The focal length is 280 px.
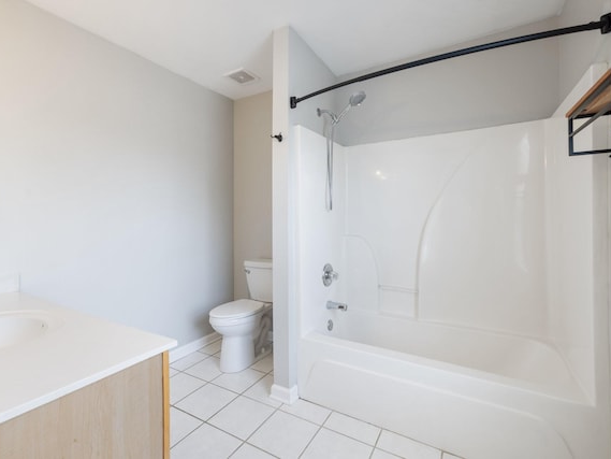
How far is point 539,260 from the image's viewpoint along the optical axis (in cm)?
180

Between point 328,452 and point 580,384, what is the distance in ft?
3.90

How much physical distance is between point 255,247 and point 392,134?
5.26 ft

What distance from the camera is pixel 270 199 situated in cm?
270

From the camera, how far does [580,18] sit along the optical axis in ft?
4.81

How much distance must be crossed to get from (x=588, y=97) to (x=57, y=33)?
2.60 m

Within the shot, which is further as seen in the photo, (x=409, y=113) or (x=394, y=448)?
(x=409, y=113)

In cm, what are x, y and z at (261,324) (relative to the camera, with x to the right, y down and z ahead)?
(-40, 84, 250)

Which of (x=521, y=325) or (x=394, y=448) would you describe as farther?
(x=521, y=325)

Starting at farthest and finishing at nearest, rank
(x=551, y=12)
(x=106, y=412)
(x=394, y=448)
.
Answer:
(x=551, y=12)
(x=394, y=448)
(x=106, y=412)

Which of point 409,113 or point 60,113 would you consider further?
point 409,113

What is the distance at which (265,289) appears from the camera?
2.48 meters

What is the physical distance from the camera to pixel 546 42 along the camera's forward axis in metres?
1.81

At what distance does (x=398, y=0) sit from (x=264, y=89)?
139cm

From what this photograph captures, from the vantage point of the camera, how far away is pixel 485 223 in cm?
193

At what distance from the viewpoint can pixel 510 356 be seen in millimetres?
1788

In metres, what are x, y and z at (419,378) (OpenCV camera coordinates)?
(0.59, 0.77, 1.48)

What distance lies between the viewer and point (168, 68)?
2241mm

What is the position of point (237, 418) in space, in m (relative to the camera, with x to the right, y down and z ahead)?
(-0.40, 1.12, 1.65)

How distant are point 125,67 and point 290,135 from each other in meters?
1.33

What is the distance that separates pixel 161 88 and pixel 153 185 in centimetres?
78

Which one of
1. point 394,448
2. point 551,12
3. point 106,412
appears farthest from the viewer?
point 551,12

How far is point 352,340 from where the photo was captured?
7.46ft
